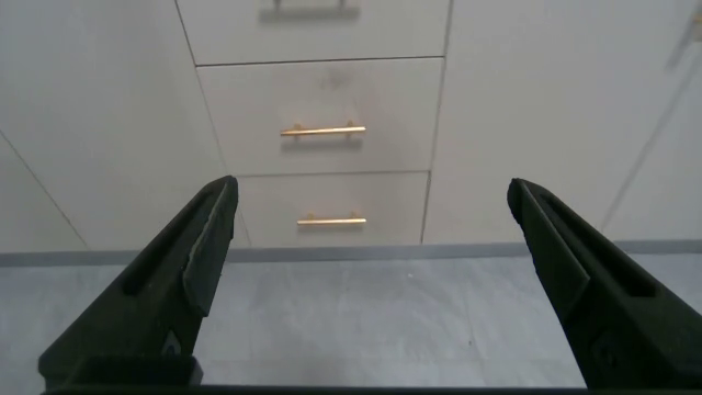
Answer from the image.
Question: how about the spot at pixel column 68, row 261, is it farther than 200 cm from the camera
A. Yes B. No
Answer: B

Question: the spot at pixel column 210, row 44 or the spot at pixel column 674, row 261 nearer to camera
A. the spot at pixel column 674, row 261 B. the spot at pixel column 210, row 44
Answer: B

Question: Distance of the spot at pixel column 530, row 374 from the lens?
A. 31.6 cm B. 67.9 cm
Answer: B

